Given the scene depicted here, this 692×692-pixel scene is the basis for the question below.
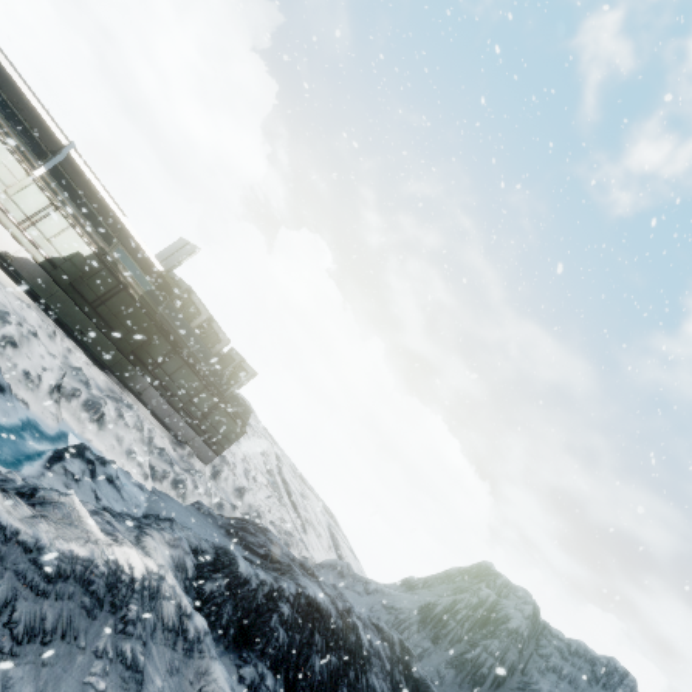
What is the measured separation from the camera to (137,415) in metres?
18.4

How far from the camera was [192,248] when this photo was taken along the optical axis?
2688 cm

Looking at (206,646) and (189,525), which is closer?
(206,646)

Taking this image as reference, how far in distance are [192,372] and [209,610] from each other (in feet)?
41.6

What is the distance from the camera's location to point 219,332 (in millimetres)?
24570

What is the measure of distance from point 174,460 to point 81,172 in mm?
12406

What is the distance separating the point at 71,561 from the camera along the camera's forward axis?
5949 millimetres

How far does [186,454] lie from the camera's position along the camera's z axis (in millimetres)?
23172

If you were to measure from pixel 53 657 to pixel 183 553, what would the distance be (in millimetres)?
6055

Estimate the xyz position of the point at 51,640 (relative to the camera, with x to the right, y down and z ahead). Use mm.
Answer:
(-3222, 3213, 5317)

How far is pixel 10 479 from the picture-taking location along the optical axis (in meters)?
7.03

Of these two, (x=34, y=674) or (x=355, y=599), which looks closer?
(x=34, y=674)

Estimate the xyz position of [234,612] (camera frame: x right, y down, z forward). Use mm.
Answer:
(-2733, 6470, 11894)

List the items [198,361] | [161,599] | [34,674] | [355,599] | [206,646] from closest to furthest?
[34,674], [161,599], [206,646], [198,361], [355,599]

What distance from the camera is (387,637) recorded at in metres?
21.0

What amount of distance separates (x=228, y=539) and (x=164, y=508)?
325 cm

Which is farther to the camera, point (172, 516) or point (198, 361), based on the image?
point (198, 361)

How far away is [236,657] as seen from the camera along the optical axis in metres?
11.0

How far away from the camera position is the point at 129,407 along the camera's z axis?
60.2 feet

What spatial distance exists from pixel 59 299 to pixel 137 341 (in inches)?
130

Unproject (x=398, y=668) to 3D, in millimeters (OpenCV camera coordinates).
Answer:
(2119, 13266, 20227)

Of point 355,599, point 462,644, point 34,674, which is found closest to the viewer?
point 34,674

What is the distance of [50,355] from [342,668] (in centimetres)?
1286
